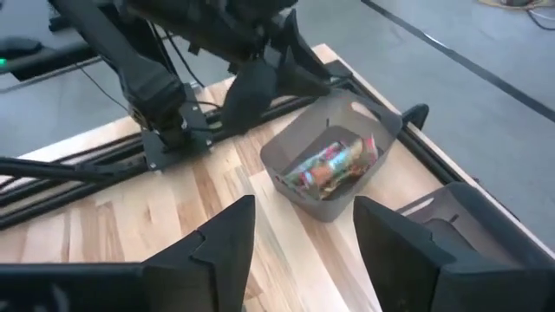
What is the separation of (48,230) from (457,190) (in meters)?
0.634

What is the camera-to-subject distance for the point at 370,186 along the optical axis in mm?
455

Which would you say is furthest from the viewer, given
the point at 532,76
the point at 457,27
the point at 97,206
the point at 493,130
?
the point at 457,27

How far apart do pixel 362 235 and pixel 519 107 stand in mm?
2040

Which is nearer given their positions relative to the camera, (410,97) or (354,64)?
(410,97)

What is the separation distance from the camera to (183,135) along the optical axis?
19.92 inches

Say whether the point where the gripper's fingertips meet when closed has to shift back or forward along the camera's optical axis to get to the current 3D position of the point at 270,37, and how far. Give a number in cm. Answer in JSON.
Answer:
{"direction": "forward", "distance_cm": 14.8}

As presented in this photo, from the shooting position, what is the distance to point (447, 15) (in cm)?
228.0

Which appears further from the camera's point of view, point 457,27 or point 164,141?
point 457,27

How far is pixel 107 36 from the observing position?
0.388 meters

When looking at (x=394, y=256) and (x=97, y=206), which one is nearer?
(x=394, y=256)

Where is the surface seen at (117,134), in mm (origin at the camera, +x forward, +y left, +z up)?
(586, 337, 49)

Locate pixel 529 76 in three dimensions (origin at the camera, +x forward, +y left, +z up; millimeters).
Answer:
(1743, -1566, 510)

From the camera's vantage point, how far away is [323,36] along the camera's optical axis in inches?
89.31

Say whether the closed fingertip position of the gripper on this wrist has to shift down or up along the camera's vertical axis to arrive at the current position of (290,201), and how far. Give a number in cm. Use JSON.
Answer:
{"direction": "down", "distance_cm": 5.1}

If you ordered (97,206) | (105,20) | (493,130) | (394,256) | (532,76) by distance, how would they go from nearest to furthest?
(394,256) → (105,20) → (97,206) → (493,130) → (532,76)

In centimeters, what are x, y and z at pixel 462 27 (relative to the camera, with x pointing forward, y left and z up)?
(215.3, -142.1, 101.2)

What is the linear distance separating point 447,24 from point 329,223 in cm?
245.3

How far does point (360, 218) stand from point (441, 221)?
0.372 m

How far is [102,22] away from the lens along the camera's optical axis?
38.6 cm

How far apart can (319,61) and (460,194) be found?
0.249 meters

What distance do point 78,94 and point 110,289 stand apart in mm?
2615

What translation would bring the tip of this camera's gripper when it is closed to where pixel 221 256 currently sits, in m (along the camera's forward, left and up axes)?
(-0.045, 0.024, -0.004)

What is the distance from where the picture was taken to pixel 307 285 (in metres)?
0.376

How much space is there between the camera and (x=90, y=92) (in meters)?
2.127

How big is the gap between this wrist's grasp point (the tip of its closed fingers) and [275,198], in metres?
0.355

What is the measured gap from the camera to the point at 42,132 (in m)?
1.901
